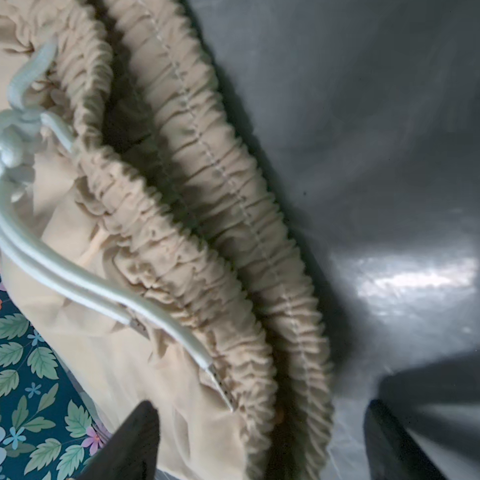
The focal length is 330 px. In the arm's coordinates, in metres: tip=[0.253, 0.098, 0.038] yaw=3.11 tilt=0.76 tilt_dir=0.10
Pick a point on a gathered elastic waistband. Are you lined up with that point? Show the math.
Gathered elastic waistband: pixel (208, 186)
Going straight down, the gripper lands at: (255, 414)
Error right in the picture ≈ -0.027 m
Error up in the picture ≈ 0.054 m
Picture right, in the arm's axes = (cos(yaw), sin(yaw)) = (cos(3.11), sin(3.11)) = (-1.000, 0.032)
Picture up, in the arm's axes = (-sin(yaw), cos(yaw)) = (-0.032, -1.000)
Move = error right × picture right + error up × picture up = -0.027 × (-1.000, 0.032) + 0.054 × (-0.032, -1.000) = (0.025, -0.055) m
New position = tip + move = (0.253, 0.098) + (0.025, -0.055) = (0.278, 0.043) m
Length of the move = √(0.025² + (-0.055)²) = 0.060 m
Lined up (within 0.02 m)? 0.060 ≥ 0.02, so no
